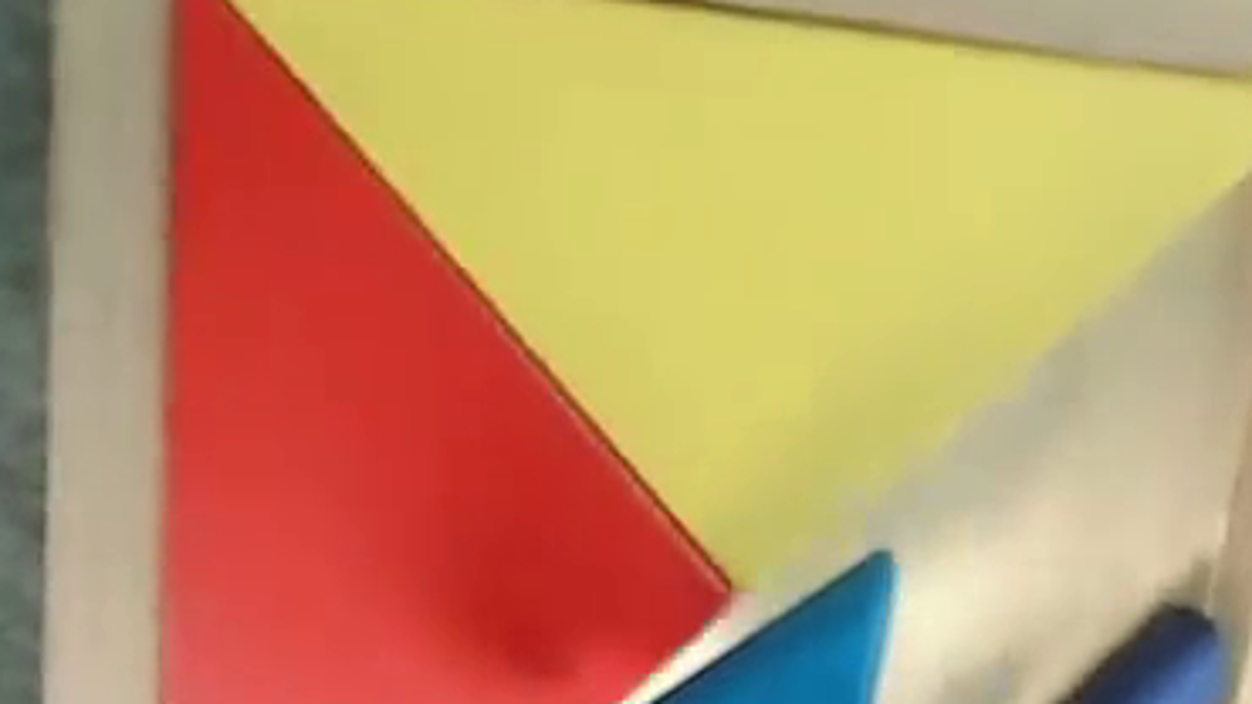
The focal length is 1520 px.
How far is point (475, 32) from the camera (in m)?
0.12
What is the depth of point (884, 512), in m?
0.14
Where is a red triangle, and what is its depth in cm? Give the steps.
Pixel: (414, 563)
Opposite edges: (167, 460), (617, 460)
Apparent size = 617 − 167 = 450 px
True size ≈ 3.6 cm
Distance from the camera = focal length × true size / apparent size = 1520 × 3.6 / 450 = 12.2 cm
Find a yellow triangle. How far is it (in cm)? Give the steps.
Pixel: (779, 242)
Opposite edges: (693, 529), (762, 19)
Apparent size = √((762 − 693)² + (529 − 19)²) = 515 px
True size ≈ 4.3 cm
Distance from the camera = focal length × true size / apparent size = 1520 × 4.3 / 515 = 12.7 cm
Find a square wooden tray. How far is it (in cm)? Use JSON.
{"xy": [1186, 451], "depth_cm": 15.1}
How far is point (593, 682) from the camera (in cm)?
13.5
